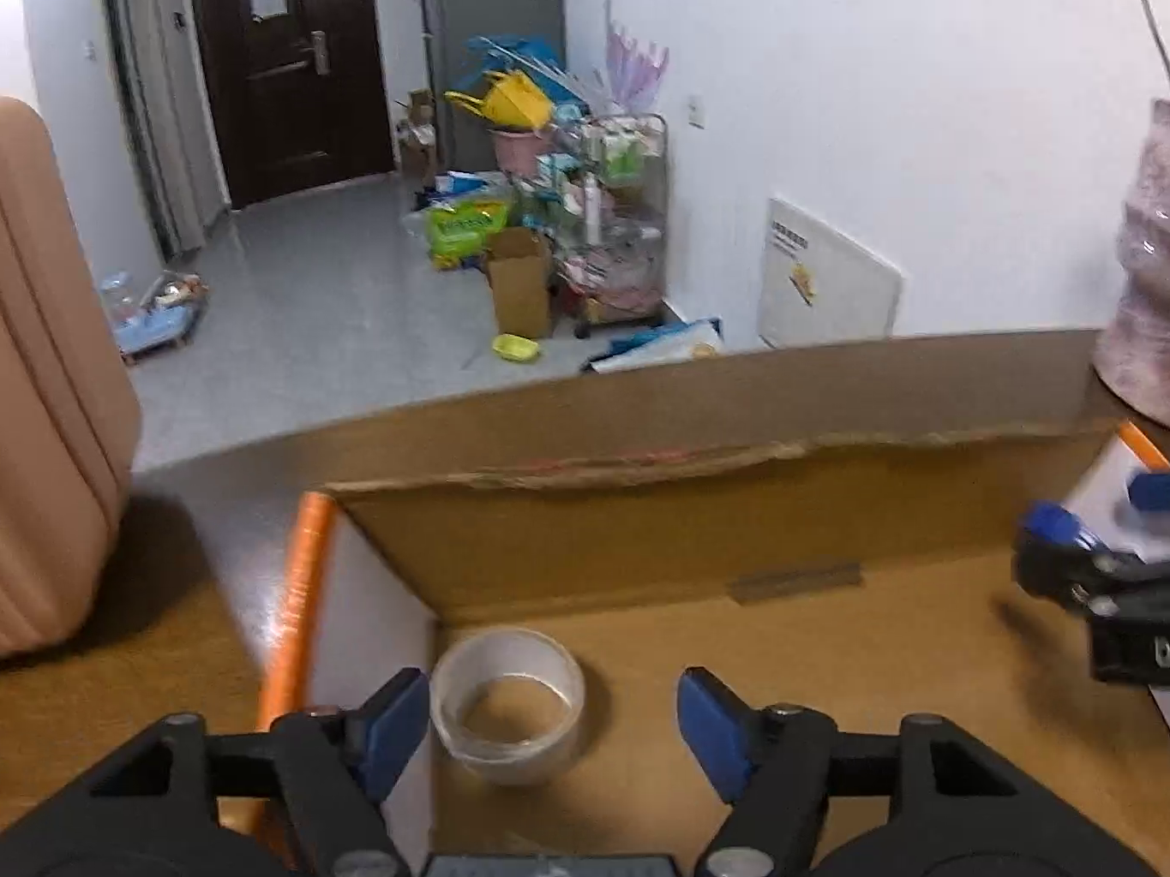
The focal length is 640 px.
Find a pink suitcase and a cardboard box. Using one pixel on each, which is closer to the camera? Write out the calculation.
Pink suitcase: at (55, 416), depth ≈ 18.8 cm
Cardboard box: at (513, 305), depth ≈ 175.8 cm
Compare the depths: 18.8 < 175.8
Answer: pink suitcase
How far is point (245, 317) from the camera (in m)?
2.19
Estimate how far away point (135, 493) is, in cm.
29.2
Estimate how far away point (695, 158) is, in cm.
136.9
